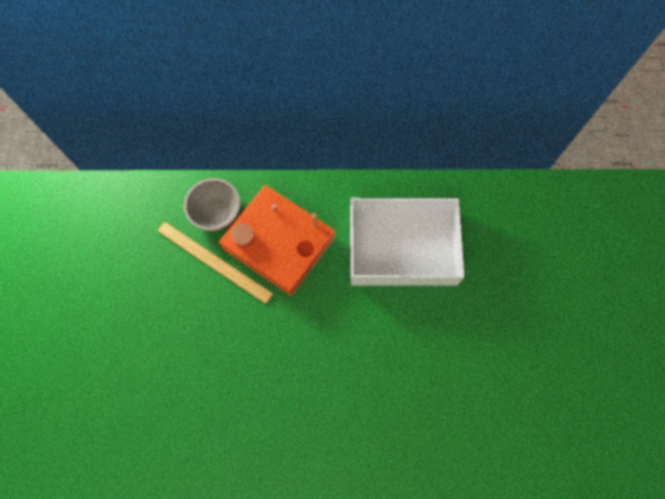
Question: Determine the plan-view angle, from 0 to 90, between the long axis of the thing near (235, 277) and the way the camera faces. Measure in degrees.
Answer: 56

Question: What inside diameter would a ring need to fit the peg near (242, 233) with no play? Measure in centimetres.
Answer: 4.0

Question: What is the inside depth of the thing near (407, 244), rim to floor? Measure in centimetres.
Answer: 5.2

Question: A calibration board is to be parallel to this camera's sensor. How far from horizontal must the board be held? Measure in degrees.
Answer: 19

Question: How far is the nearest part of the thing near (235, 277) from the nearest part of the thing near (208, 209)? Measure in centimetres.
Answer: 3.1

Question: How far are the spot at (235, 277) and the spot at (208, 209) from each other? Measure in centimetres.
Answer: 14.7

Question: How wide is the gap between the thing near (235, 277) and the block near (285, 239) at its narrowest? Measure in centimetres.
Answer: 1.7

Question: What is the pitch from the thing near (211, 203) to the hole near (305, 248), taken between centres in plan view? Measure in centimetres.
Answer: 19.5

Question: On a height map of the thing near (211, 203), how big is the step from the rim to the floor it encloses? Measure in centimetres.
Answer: 3.8

